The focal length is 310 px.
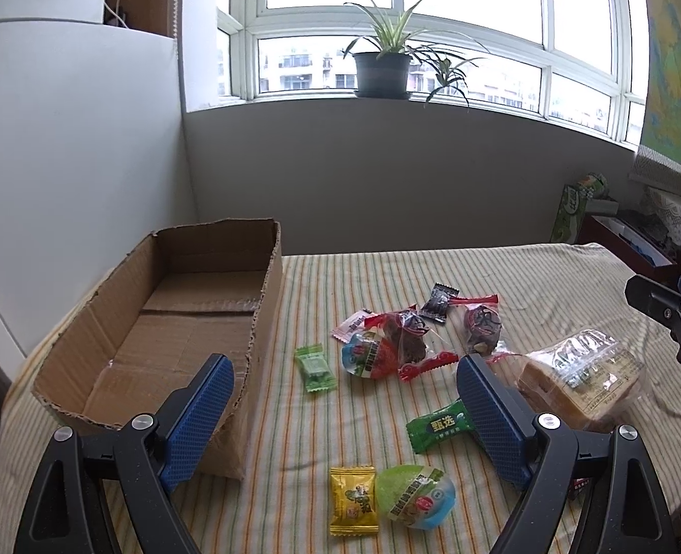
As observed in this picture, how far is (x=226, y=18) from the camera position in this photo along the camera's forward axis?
78.7 centimetres

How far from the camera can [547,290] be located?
0.319 m

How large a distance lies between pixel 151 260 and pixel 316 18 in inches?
52.09

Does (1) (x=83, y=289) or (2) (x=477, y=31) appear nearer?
(1) (x=83, y=289)

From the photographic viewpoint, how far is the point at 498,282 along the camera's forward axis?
0.337 meters

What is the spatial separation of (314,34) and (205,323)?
4.570 ft

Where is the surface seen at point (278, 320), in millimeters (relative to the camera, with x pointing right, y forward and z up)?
(-59, 290, -41)

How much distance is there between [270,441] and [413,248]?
2.430 feet

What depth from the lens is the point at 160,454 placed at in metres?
0.062

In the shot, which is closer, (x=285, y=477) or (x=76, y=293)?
(x=285, y=477)

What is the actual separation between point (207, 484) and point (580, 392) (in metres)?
0.259

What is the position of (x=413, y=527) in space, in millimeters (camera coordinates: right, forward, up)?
(40, 128, -138)

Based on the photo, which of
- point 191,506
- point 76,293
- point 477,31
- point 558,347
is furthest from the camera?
point 477,31

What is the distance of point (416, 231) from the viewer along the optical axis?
0.831 meters

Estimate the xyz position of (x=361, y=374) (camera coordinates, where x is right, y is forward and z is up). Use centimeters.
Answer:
(1.6, 22.6, -7.3)

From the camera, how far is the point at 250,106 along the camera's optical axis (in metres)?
0.625

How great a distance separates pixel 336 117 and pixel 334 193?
18.8cm

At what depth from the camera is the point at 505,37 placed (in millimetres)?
1068

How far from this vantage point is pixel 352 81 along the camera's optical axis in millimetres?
1258

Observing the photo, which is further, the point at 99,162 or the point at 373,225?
the point at 373,225

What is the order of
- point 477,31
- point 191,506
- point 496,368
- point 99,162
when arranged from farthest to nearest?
1. point 477,31
2. point 99,162
3. point 496,368
4. point 191,506

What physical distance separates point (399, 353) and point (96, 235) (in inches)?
17.09

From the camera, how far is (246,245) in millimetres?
340
